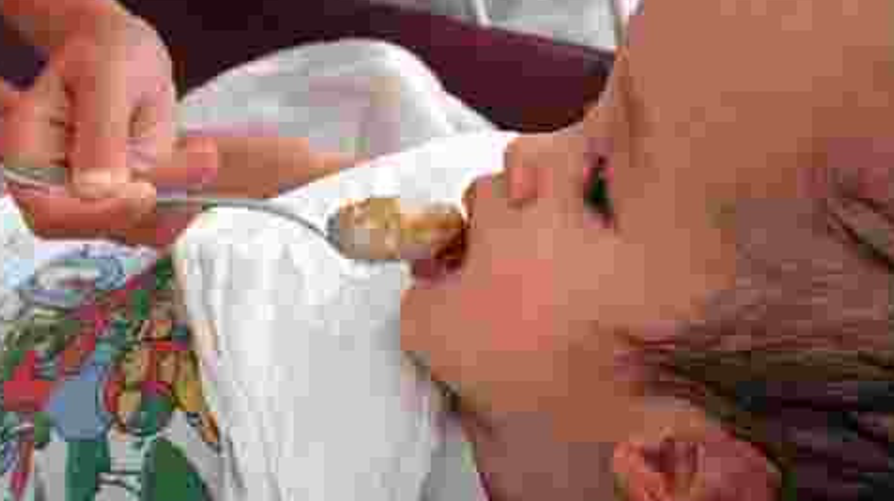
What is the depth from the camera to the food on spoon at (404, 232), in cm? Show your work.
Edges: (327, 224), (463, 238)
Physical size across the view ≈ 6.1 cm
Size in pixels = √((463 − 327)² + (238 − 224)²) = 137 px
Focal length ≈ 1680 px
Depth = focal length × physical size / size in pixels = 1680 × 6.1 / 137 = 74.8 cm
